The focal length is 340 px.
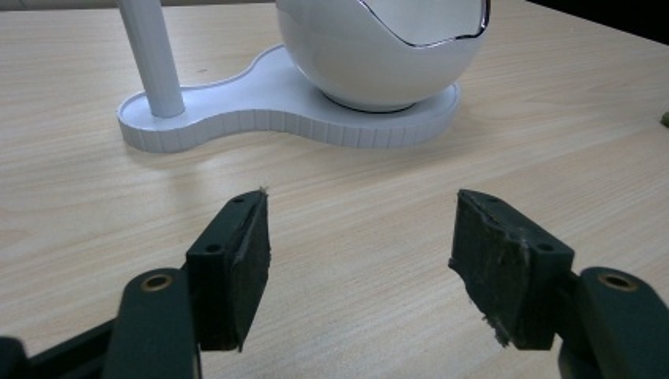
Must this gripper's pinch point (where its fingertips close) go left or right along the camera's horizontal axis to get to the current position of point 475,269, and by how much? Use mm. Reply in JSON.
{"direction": "right", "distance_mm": 28}

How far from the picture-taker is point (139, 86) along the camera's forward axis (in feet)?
0.860

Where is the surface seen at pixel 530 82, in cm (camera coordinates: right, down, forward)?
(19.5, -10.6, 33.8)

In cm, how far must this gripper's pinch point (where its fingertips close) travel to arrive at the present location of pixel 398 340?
5.3

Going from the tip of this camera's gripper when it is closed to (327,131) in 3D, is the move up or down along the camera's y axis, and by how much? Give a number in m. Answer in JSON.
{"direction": "up", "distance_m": 0.045}

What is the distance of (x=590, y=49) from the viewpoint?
438 mm

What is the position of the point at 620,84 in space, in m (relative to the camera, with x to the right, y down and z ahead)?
(0.301, -0.111, 0.357)

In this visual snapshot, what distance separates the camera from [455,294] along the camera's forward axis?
0.480 ft

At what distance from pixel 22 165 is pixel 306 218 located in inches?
6.08

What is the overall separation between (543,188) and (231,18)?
0.380 m

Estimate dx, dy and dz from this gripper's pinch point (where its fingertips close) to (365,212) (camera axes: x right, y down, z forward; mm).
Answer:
(7, 4, 66)

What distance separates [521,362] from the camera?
127 mm

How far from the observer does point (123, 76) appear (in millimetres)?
271

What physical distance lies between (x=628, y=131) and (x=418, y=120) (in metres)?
0.190

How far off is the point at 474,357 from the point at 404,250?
0.053 meters

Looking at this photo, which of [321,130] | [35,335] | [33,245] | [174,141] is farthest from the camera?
[321,130]

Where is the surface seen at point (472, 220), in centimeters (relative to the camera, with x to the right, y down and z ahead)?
(3.7, 0.8, 9.2)

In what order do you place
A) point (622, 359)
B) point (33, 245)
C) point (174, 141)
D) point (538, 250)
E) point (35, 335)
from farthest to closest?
point (174, 141) → point (33, 245) → point (35, 335) → point (538, 250) → point (622, 359)

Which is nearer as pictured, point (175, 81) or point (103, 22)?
point (175, 81)

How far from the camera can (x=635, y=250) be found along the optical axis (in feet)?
0.581

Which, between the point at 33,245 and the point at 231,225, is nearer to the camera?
the point at 231,225

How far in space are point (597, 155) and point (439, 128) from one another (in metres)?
0.117

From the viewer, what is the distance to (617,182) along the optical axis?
0.732 ft

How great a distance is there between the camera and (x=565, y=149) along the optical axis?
0.817 feet

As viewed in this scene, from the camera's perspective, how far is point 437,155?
0.226 meters

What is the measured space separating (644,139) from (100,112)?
40.7 cm
